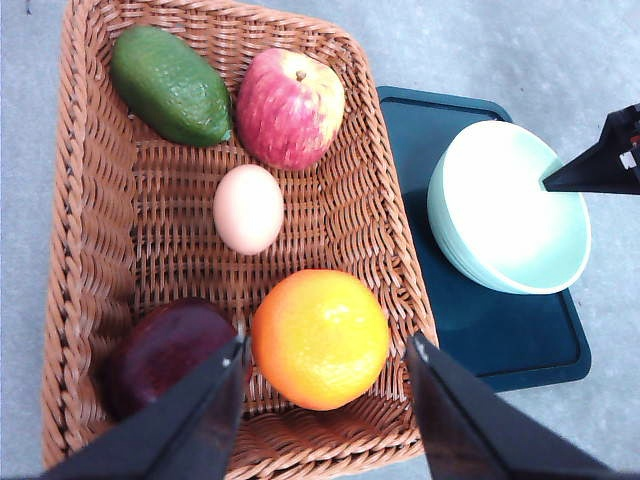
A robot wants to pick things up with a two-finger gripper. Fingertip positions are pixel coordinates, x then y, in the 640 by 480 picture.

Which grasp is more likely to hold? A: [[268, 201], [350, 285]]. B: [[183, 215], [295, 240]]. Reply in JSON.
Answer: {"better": "B", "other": "finger_hits_object"}

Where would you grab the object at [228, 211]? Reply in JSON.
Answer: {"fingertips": [[193, 212], [289, 226]]}

